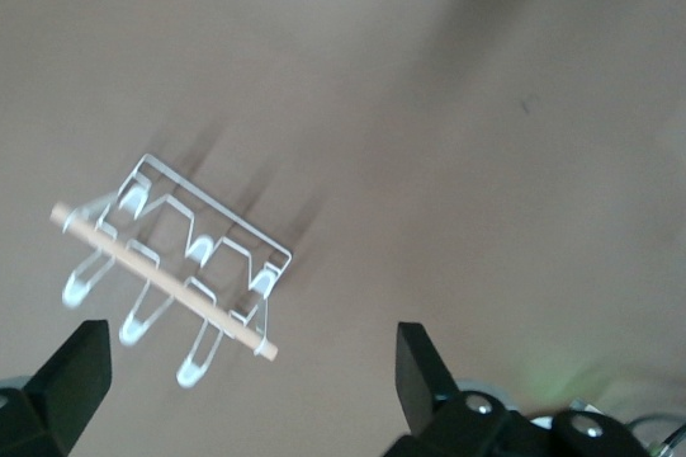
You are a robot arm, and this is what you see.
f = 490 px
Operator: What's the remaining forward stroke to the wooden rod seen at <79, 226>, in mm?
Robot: 289 mm.
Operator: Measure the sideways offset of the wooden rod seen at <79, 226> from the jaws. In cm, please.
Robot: Left: 18.0 cm.
